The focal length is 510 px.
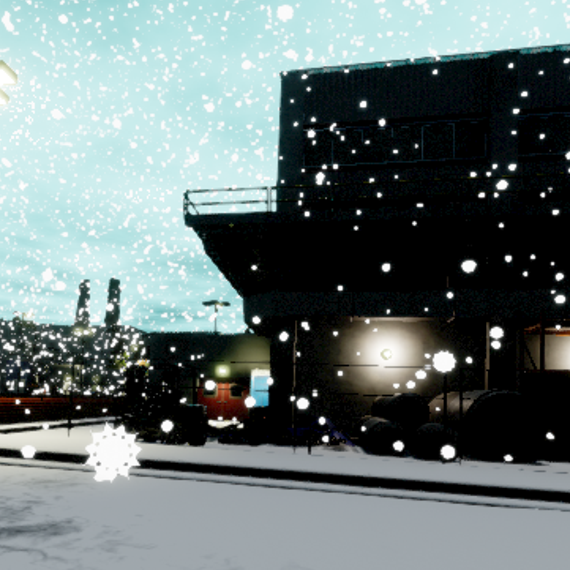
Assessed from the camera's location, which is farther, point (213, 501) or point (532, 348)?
point (532, 348)

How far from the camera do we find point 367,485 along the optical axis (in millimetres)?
8541

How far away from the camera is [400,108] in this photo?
22517mm

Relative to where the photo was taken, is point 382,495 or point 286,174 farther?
point 286,174

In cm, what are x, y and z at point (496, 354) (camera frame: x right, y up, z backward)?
(762, -277, -1980)

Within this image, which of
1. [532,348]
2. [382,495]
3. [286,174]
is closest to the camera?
[382,495]

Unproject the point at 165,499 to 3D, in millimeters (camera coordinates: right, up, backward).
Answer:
(-1702, -3069, -6639)

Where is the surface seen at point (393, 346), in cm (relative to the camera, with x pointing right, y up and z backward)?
(409, -257, -2033)

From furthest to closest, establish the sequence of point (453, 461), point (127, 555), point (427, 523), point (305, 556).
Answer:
point (453, 461) → point (427, 523) → point (305, 556) → point (127, 555)

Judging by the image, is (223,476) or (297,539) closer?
(297,539)

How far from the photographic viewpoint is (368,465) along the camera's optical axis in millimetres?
10165

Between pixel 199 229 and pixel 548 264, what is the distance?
42.8 ft

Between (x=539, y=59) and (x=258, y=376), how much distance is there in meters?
17.5

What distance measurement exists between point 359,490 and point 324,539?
3.05 metres

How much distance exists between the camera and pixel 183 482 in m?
8.13

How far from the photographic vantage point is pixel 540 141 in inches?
862

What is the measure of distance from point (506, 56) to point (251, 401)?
20.3m

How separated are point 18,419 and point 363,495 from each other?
12662mm

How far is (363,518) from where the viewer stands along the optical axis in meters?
6.42

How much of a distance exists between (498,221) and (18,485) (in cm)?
1759

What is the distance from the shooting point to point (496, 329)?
8425 millimetres

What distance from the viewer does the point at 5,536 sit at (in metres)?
4.37

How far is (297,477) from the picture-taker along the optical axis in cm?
863
